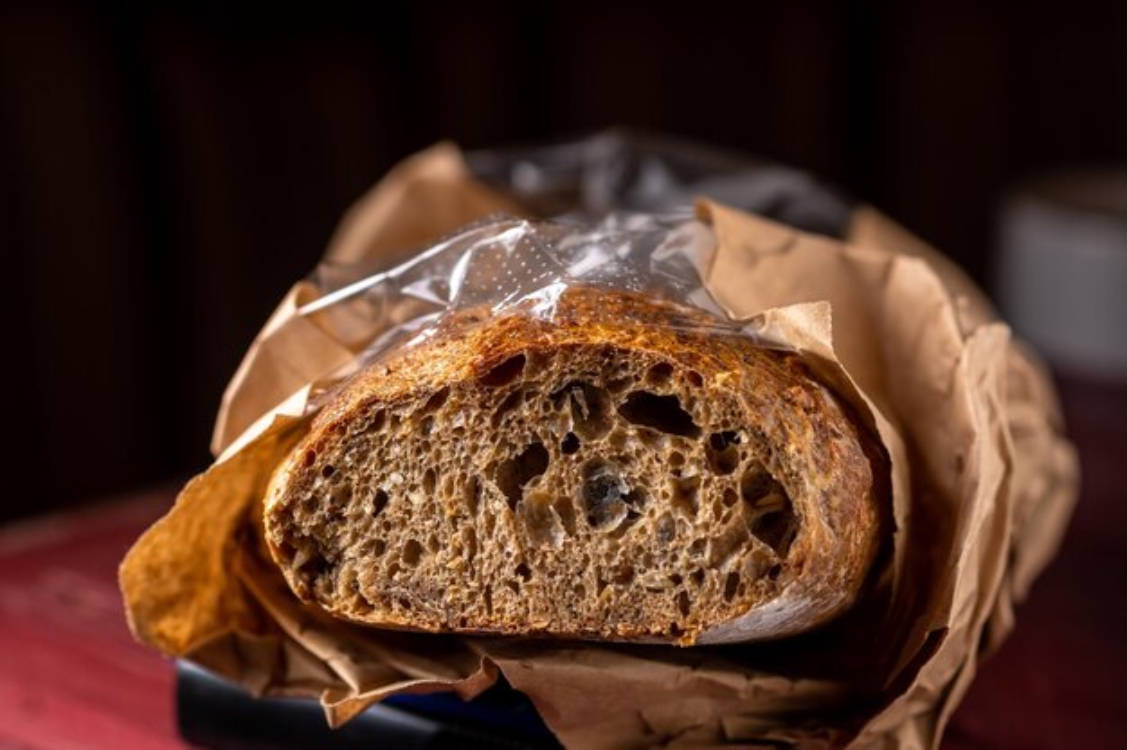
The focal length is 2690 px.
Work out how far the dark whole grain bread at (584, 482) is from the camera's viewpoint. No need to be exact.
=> about 22 inches
